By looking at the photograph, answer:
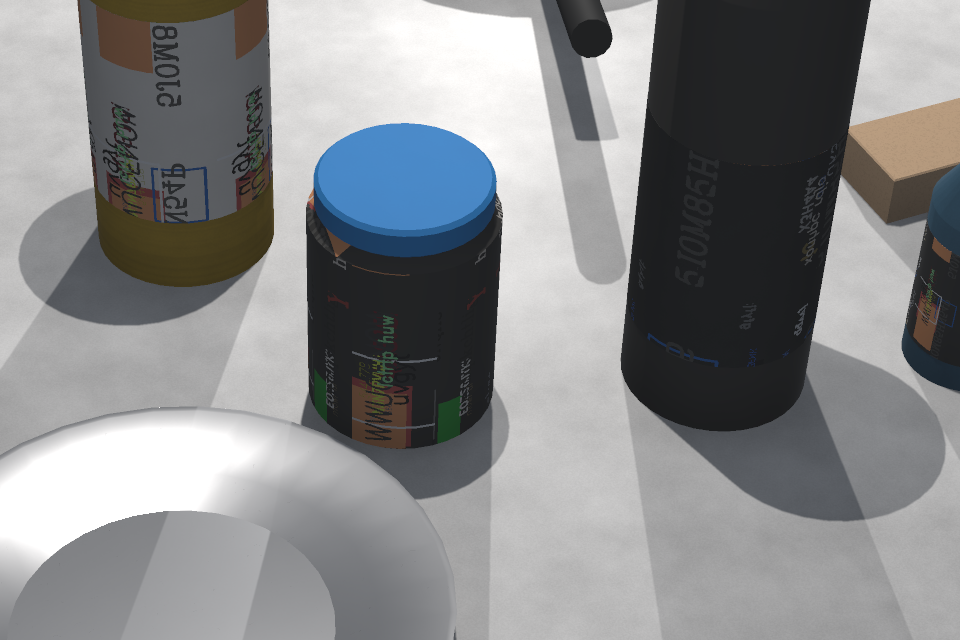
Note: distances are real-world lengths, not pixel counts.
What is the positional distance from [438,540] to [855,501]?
0.20 meters

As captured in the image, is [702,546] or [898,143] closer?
[702,546]

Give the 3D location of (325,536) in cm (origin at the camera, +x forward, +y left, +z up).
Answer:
(102.0, 6.7, -9.4)

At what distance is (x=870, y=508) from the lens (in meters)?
1.06

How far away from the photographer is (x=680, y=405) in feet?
3.56

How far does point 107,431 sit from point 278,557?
0.10 m

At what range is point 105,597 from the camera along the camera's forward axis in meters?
0.99

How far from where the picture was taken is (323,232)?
3.317 ft

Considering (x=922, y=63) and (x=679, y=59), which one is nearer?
(x=679, y=59)

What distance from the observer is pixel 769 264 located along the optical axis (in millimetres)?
1025

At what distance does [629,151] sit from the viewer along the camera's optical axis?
1.25 m

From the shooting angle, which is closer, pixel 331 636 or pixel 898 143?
pixel 331 636

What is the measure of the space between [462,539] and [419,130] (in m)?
0.18

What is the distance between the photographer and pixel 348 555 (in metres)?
1.01

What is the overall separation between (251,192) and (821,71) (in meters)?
0.31

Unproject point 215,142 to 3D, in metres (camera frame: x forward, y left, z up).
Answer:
(1.101, 0.124, 0.083)

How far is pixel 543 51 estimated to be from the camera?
4.316ft
